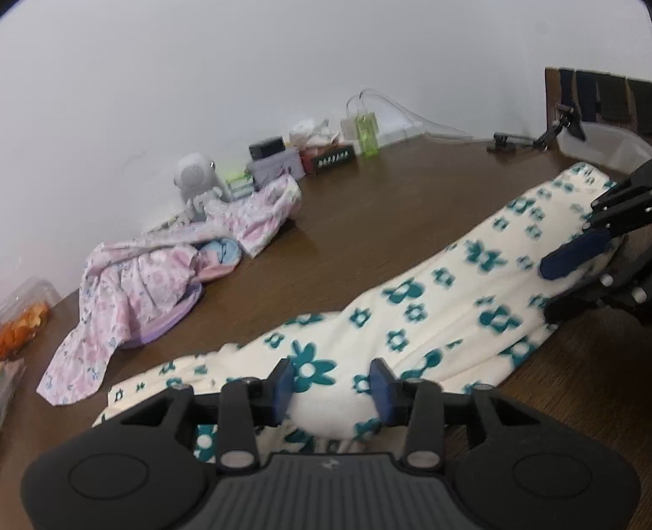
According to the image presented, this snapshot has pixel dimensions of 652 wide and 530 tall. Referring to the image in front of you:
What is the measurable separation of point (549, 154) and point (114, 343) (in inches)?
27.67

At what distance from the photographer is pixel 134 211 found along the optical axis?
1.907ft

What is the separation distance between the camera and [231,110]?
60.1 cm

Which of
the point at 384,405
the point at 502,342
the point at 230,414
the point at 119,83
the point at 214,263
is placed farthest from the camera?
the point at 119,83

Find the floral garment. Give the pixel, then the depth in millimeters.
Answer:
(450, 311), 187 millimeters

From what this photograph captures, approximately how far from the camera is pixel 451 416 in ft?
0.285

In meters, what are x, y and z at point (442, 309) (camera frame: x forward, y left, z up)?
(0.189, -0.073, -0.028)

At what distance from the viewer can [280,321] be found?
25.5 centimetres

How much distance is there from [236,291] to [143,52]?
57.1cm

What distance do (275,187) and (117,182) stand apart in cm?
40.6

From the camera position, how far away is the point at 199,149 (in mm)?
603

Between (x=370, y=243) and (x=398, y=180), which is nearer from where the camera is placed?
(x=370, y=243)

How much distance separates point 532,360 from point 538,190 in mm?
179

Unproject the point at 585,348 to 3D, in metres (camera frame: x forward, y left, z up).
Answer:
(0.144, -0.163, -0.048)

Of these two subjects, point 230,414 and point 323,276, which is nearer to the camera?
point 230,414

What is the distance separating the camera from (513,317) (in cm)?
17.2

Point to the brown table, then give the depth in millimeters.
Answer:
(416, 205), 377 millimeters

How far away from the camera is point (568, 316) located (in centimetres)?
15.0

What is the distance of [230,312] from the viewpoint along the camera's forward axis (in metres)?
0.288
